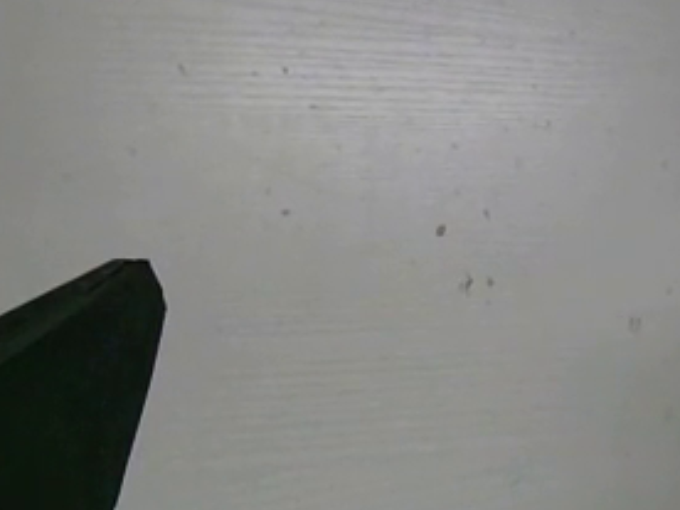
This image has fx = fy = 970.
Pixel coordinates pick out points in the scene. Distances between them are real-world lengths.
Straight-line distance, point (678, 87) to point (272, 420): 0.265 meters.
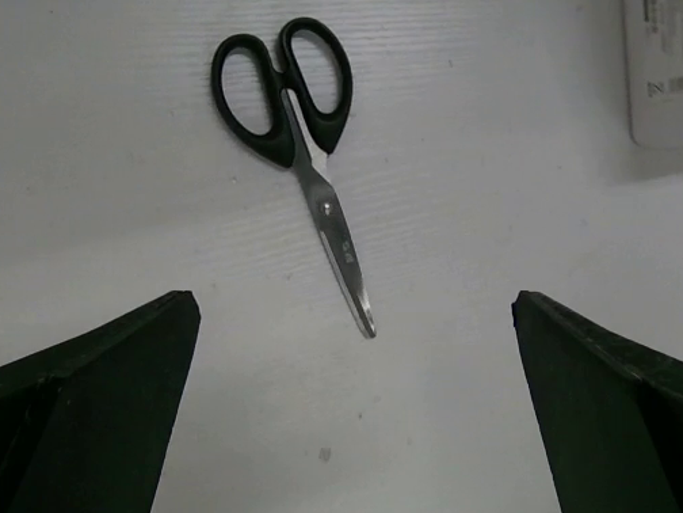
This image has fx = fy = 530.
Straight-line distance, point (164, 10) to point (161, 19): 0.004 meters.
